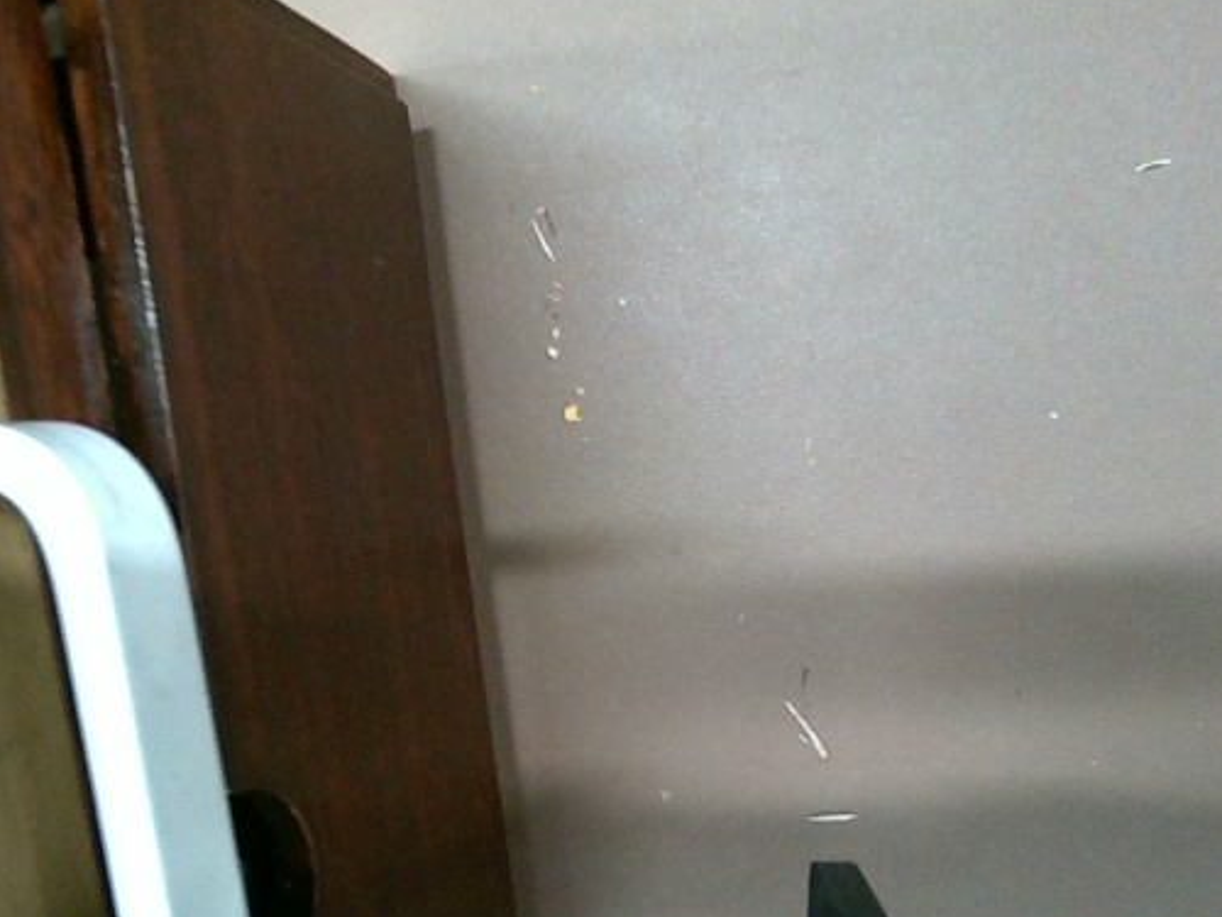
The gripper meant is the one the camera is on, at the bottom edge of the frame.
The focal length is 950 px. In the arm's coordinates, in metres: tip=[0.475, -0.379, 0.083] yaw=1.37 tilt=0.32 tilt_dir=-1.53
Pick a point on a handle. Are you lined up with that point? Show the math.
Handle: at (91, 504)
Going straight down, the gripper lands at: (659, 706)
Error right in the image ≈ -0.023 m
Error up in the image ≈ 0.075 m
Image right, in the arm's axes = (cos(yaw), sin(yaw)) = (cos(1.37), sin(1.37)) = (0.199, 0.980)
Image up, in the arm's axes = (-sin(yaw), cos(yaw)) = (-0.980, 0.199)
Move = error right × image right + error up × image up = -0.023 × (0.199, 0.980) + 0.075 × (-0.980, 0.199) = (-0.078, -0.008) m
New position = tip + move = (0.475, -0.379) + (-0.078, -0.008) = (0.397, -0.387) m
Distance to move = √((-0.078)² + (-0.008)²) = 0.078 m
Lined up (within 0.02 m)? 0.078 ≥ 0.02, so no
